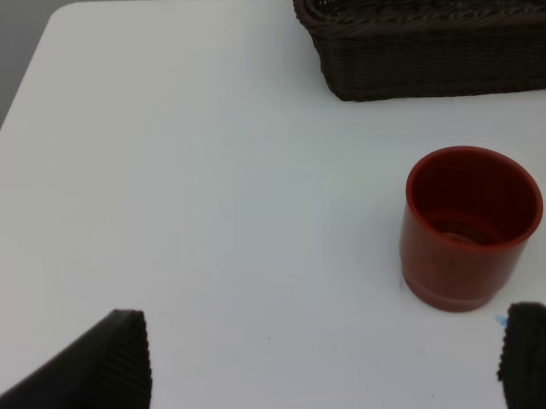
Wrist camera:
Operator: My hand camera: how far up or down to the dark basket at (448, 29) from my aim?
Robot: In the wrist view, the vertical jog that puts the tool tip in line with the dark basket is 0.6 cm up.
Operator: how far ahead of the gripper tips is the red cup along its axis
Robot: The approach depth from the fingertips to the red cup is about 29.2 cm.
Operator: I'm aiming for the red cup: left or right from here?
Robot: The red cup is positioned to the gripper's right.
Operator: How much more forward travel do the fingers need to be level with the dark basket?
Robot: The fingertips would draw even with the dark basket after a forward move of 38.8 cm.
